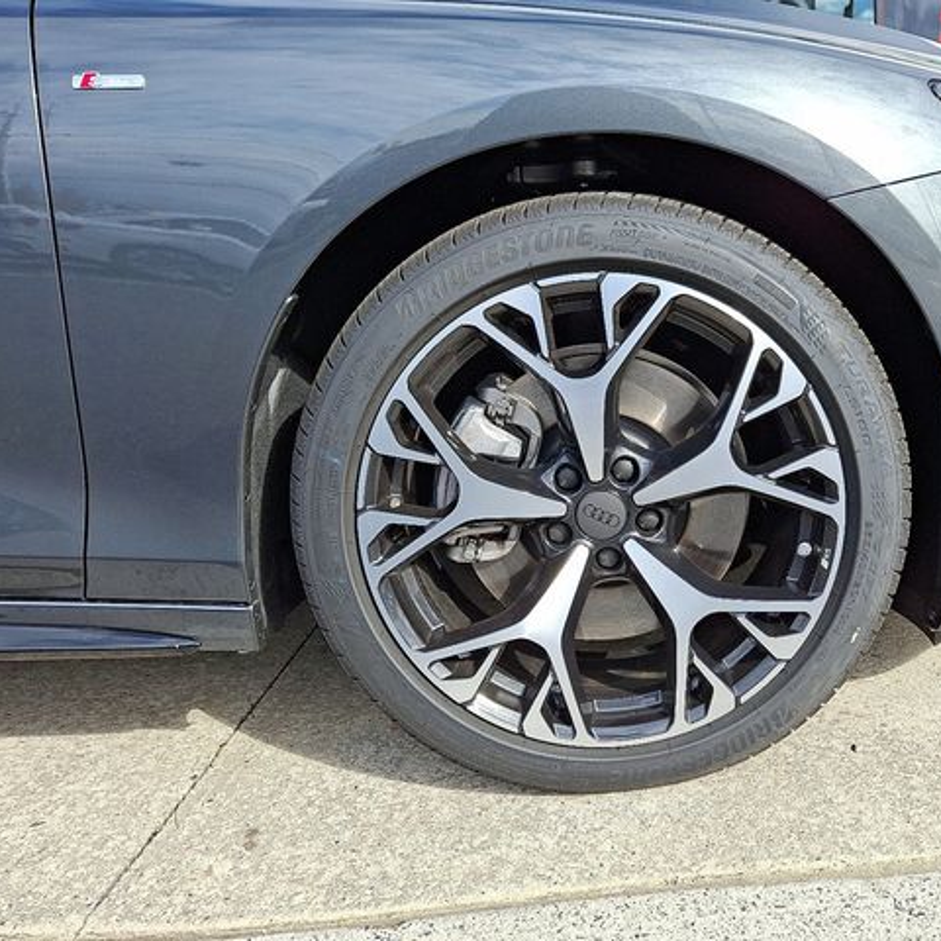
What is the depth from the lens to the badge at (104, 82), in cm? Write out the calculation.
Opposite edges: (71, 80), (145, 80)
Actual size across the view ~ 7.5 cm
Size in pixels = 145 - 71 = 74 px
Focal length ~ 910 px
Distance = focal length * actual size / size in pixels = 910 * 7.5 / 74 = 92.2 cm
